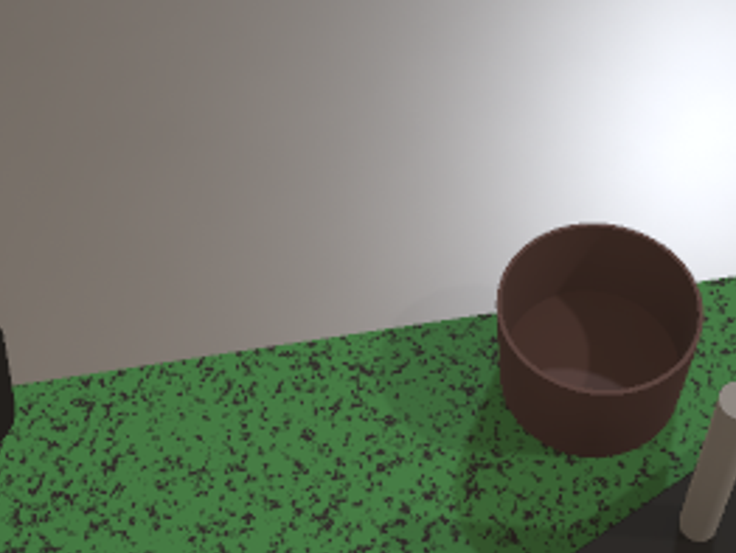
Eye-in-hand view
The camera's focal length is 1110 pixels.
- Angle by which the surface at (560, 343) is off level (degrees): 0
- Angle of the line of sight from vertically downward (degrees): 36
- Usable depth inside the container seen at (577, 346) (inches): 1
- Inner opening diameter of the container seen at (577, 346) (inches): 2
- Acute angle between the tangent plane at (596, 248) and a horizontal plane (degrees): 88
